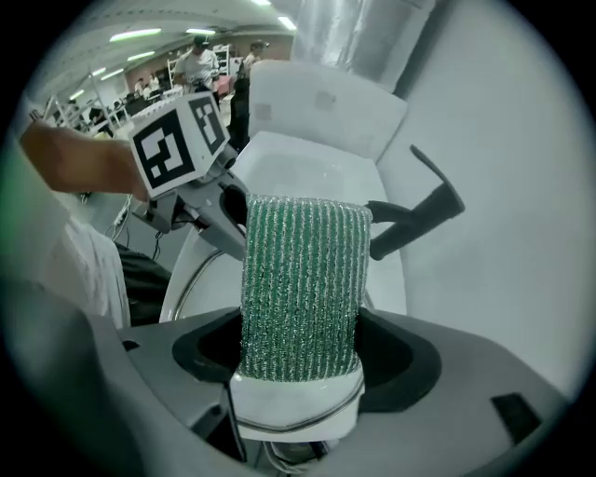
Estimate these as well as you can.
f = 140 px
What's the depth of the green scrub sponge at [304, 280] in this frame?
Somewhere near 74 millimetres.
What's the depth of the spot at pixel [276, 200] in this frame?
Somewhere near 79 millimetres.
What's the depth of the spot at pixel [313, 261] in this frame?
Somewhere near 76 millimetres.
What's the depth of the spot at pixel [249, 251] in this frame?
Somewhere near 74 millimetres.
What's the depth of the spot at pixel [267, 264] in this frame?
Somewhere near 73 millimetres.
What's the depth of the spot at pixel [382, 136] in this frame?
Somewhere near 389 millimetres.
